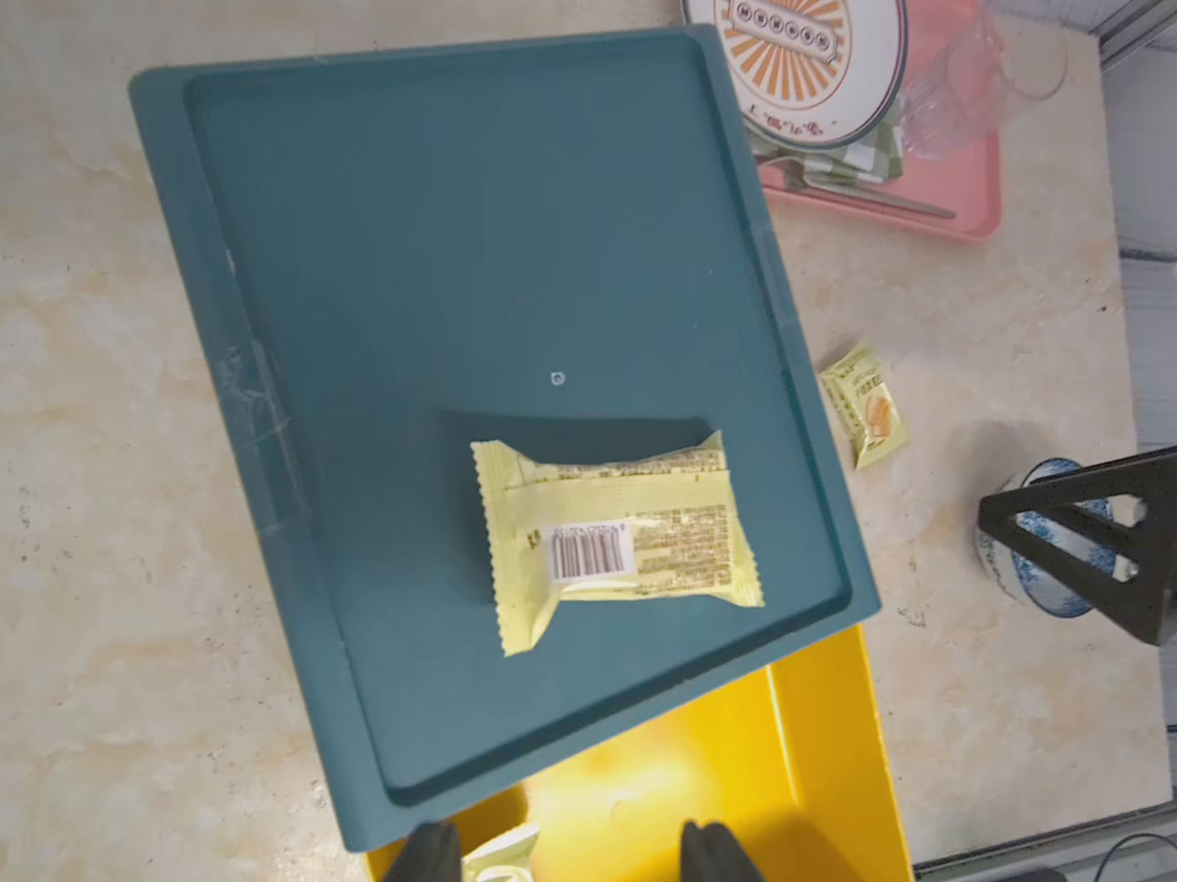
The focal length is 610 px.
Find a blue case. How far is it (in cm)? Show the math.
Pixel: (456, 223)
Opposite edges: (419, 50), (615, 733)
Apparent size = √((615 - 419)² + (733 - 50)²) = 711 px
True size ≈ 20.1 cm
Distance = focal length × true size / apparent size = 610 × 20.1 / 711 = 17.2 cm
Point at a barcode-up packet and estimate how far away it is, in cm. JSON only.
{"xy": [633, 531], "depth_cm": 17.7}
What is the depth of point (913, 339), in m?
0.52
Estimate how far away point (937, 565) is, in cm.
50.5
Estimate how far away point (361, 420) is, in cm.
17.3
